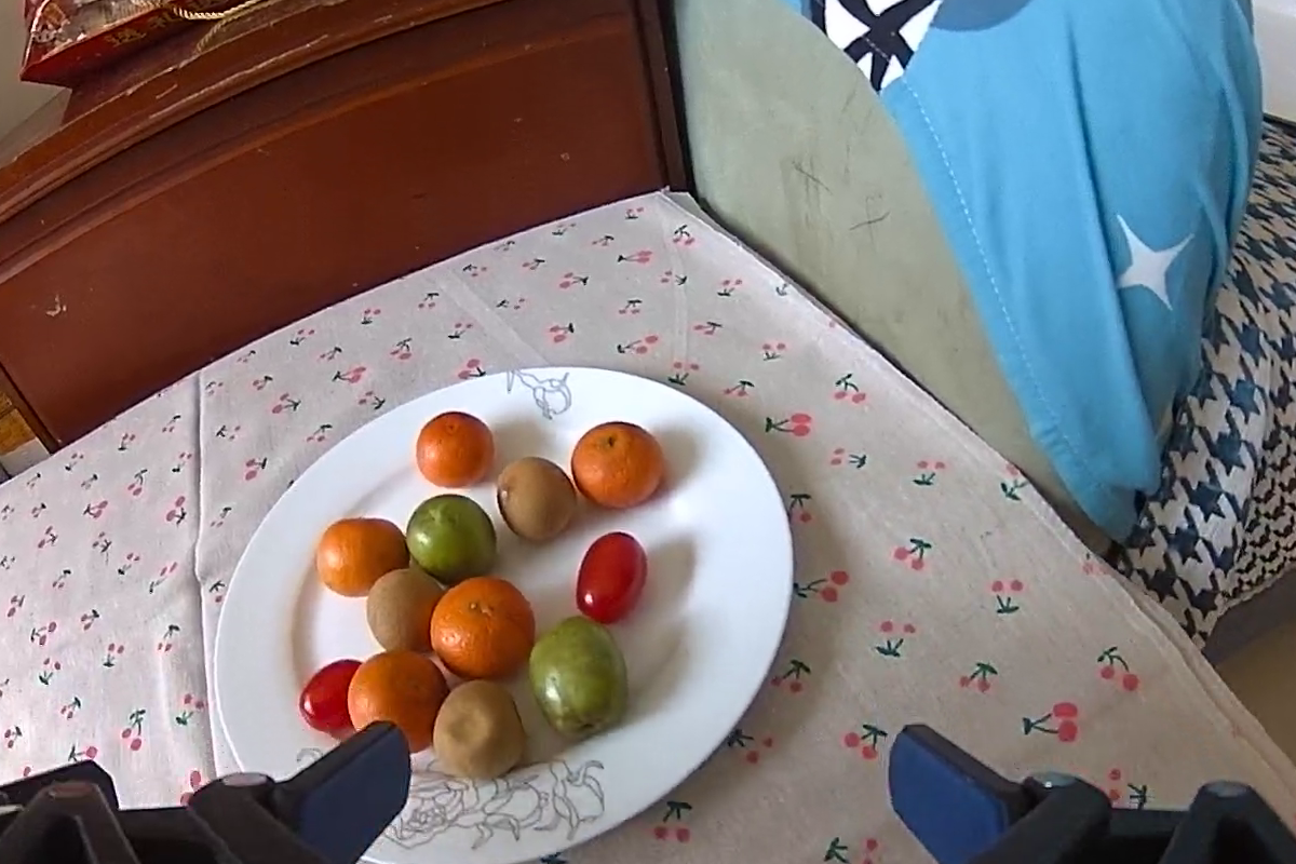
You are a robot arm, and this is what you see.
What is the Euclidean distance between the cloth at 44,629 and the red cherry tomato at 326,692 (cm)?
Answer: 19.6 cm
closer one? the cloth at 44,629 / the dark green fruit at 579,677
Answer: the dark green fruit
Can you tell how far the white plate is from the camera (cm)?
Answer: 23.8 cm
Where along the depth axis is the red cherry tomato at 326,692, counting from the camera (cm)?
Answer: 23.3 cm
